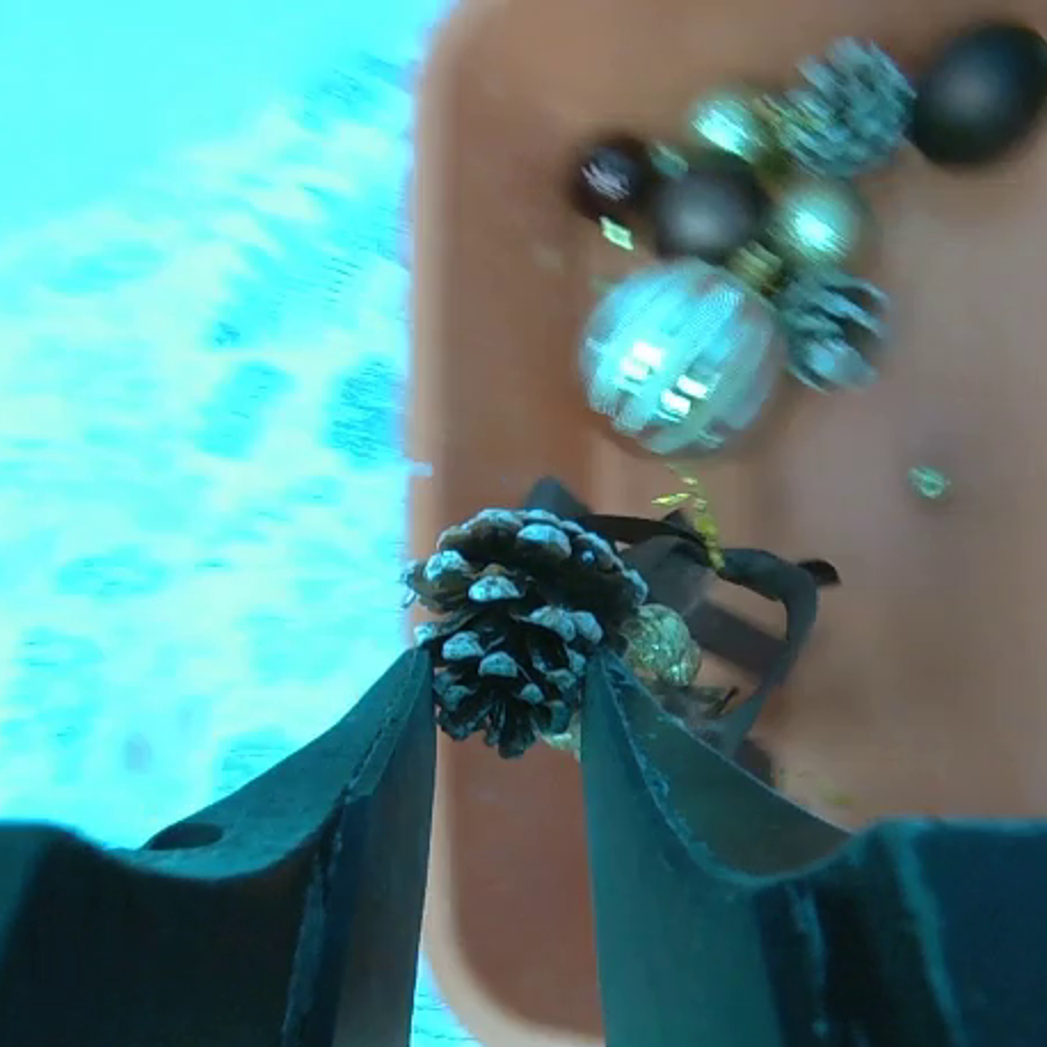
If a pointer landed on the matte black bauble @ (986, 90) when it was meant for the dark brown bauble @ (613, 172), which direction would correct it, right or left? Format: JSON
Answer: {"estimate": "left"}
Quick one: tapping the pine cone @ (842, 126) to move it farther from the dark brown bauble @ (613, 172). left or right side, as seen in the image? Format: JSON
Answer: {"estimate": "left"}
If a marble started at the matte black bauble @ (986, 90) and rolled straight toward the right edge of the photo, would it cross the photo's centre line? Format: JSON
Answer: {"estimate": "no"}
